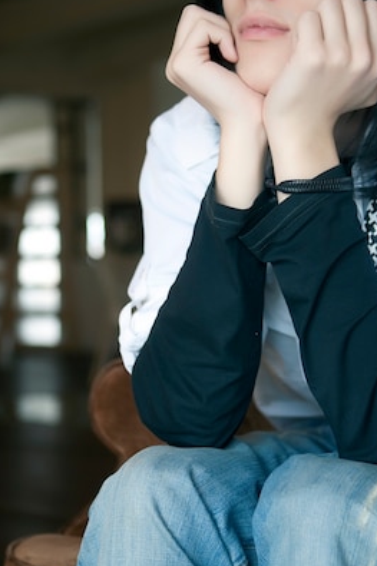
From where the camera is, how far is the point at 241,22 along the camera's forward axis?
124 centimetres

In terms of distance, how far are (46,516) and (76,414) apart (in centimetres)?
214

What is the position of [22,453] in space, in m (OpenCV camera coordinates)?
(-0.67, 0.68, 4.09)

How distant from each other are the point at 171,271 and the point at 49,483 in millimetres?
2339

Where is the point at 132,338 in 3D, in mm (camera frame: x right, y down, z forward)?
(-72, 72, 1304)

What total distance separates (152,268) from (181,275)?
0.16 metres

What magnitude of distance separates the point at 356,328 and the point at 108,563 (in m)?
0.35

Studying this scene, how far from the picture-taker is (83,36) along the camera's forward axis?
11371 mm

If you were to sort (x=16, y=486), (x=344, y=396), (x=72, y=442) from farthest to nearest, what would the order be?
(x=72, y=442) > (x=16, y=486) > (x=344, y=396)

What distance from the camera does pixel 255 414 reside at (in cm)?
166

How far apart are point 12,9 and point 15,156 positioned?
486 centimetres

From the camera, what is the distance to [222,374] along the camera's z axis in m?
1.15

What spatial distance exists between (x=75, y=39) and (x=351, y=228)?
10.8 m

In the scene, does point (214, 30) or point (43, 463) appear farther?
point (43, 463)

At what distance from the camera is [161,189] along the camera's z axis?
1.38 metres

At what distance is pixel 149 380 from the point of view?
1208mm

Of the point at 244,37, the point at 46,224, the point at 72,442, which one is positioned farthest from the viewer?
the point at 46,224

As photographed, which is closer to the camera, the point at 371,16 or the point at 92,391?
the point at 371,16

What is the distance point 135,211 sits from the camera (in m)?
7.37

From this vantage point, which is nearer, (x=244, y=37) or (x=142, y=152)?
(x=244, y=37)

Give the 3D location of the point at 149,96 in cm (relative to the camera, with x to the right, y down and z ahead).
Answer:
(-43, -209, 1132)

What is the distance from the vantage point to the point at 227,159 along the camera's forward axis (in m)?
1.16

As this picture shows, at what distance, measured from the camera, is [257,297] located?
117cm
